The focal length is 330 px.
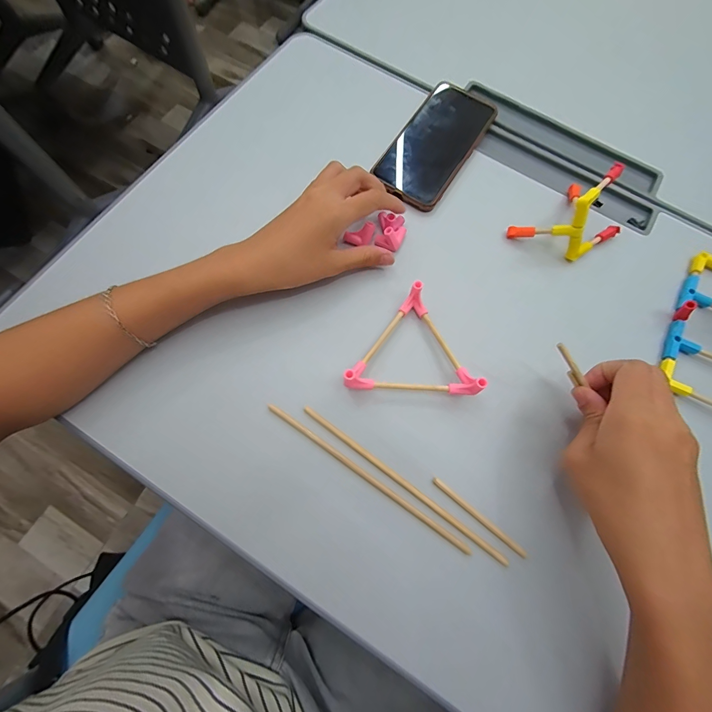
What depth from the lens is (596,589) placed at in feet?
0.809

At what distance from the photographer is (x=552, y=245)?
33.4 cm

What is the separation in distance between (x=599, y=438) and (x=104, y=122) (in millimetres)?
1851

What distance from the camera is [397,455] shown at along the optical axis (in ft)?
0.872

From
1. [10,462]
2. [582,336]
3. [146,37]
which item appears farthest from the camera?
[146,37]

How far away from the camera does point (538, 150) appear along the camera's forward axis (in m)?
0.363

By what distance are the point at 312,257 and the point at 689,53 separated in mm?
582

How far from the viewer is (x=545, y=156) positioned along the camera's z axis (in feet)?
1.184

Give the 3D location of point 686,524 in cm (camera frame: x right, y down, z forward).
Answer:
(18.4, 9.4, 18.2)

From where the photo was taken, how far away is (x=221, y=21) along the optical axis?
1421 millimetres

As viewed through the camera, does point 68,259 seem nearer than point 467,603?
No

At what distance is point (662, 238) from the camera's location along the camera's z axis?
34.0 cm

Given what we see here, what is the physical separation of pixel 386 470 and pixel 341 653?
277mm

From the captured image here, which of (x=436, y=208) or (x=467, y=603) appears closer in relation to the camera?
(x=467, y=603)

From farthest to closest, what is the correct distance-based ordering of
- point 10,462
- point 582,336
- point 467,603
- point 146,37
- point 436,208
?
point 146,37, point 10,462, point 436,208, point 582,336, point 467,603

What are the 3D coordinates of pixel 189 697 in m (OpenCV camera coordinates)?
(-0.112, 0.231, 0.220)

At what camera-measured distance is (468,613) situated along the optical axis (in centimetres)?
27.0

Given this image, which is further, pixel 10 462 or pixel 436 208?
pixel 10 462

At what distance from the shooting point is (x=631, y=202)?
35.6 cm

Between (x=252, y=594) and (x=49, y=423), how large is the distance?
76.8cm

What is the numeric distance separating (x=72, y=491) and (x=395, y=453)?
3.012ft

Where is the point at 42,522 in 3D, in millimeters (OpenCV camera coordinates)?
(-748, 397, 780)

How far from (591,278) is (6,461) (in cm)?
119.3
